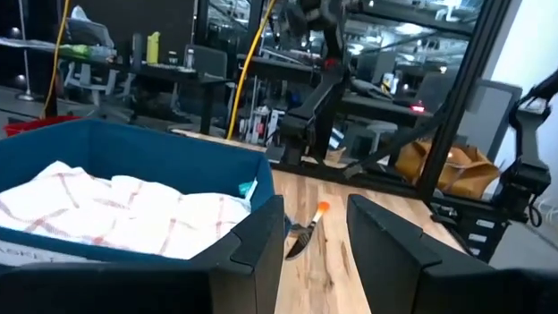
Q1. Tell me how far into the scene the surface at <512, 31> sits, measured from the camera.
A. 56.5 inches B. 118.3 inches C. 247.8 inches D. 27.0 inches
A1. B.

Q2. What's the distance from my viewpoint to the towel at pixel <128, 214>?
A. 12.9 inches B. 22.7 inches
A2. A.

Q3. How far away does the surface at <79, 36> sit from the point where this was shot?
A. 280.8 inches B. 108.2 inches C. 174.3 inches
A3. B.

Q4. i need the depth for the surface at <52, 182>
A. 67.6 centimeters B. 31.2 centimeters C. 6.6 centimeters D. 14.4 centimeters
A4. B.

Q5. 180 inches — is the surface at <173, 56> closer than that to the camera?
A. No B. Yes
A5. B.

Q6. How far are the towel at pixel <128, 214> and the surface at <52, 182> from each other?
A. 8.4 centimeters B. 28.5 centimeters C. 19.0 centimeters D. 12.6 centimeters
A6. A.

